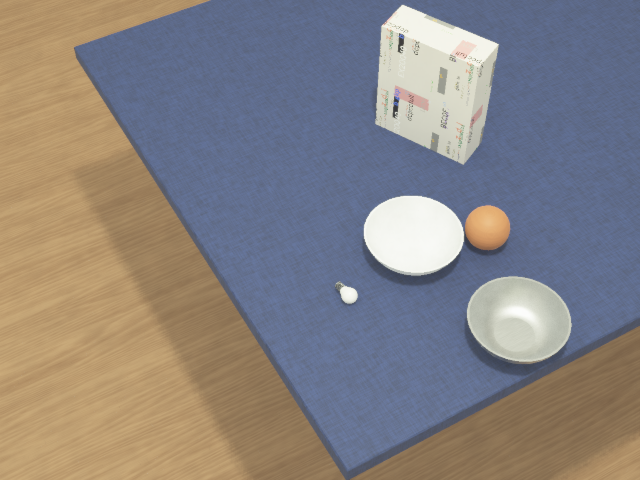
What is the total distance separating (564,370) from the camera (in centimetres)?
216.4

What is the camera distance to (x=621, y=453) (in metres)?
2.044

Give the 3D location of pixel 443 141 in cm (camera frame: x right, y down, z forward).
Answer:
(19.8, -15.8, 167.3)

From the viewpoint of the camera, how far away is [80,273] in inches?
91.28

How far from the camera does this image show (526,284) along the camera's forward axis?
4.869ft

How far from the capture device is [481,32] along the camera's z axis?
189.2 cm

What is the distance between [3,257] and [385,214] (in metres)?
1.118

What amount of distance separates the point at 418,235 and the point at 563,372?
734 mm

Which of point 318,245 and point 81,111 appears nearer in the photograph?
point 318,245

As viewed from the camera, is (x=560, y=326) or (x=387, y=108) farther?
(x=387, y=108)

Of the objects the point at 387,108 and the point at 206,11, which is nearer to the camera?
the point at 387,108

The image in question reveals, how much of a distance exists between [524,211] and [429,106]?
221 millimetres

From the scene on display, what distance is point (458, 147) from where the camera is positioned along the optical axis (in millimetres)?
1662

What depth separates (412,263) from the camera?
5.083 feet

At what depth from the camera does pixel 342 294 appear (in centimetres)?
149.7

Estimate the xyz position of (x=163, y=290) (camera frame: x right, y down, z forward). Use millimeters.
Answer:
(-343, 111, 2290)

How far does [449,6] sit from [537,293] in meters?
0.688
